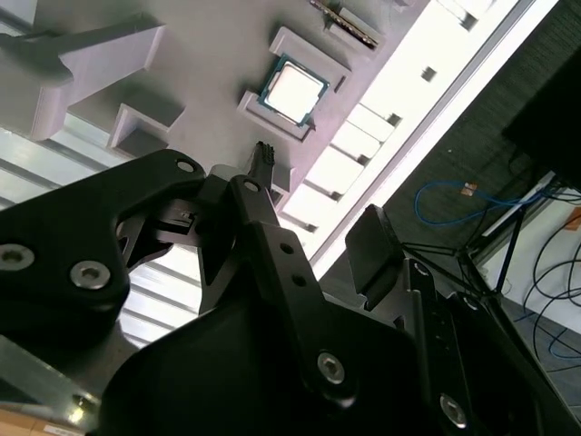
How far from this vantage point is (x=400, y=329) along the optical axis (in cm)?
9.6

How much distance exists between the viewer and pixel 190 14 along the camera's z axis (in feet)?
0.776

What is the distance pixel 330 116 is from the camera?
272 millimetres

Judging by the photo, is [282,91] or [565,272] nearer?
[282,91]

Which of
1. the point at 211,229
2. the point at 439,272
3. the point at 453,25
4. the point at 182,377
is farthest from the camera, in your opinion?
the point at 439,272

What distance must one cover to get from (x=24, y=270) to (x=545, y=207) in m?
1.394

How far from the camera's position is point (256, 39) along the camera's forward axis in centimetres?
24.4

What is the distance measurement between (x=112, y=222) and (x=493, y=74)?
28.3 centimetres

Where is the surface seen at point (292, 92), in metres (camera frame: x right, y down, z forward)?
(0.002, -0.085, 0.250)

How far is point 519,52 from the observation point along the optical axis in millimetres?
1029

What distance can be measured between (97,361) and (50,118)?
0.112 metres

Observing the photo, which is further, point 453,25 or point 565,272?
point 565,272

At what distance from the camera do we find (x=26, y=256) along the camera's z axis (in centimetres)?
6.3

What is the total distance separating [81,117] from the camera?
0.276 m

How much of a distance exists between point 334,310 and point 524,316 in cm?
176.6

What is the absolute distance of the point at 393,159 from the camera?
0.300 metres

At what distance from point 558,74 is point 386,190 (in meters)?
1.109

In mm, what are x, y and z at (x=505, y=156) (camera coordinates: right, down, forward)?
(732, -198, 1209)

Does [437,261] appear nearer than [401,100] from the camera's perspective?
No

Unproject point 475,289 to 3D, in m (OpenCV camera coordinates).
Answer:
(0.578, 0.231, 1.112)

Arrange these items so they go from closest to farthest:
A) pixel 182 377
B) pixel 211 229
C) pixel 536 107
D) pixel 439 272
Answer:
1. pixel 182 377
2. pixel 211 229
3. pixel 536 107
4. pixel 439 272

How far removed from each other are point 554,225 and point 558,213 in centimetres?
4.9

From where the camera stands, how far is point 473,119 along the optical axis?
114.1cm
